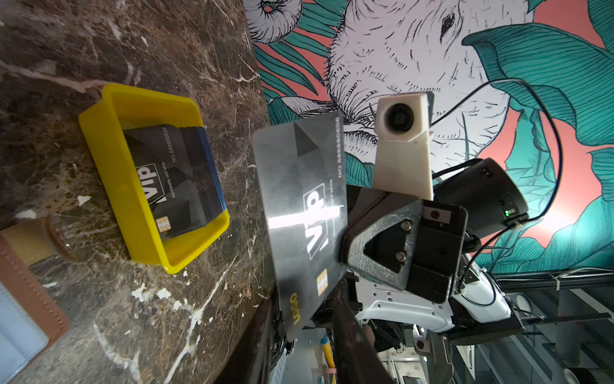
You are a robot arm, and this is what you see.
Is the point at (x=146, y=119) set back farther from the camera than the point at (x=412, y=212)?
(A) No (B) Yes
(B)
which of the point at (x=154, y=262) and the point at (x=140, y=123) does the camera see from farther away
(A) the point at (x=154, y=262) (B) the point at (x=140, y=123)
(B)
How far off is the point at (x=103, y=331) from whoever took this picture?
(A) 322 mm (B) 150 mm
(B)
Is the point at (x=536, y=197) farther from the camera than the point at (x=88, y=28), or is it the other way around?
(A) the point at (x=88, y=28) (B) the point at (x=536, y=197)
(B)
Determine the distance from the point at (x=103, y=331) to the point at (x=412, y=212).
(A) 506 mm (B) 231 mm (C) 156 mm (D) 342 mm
(B)
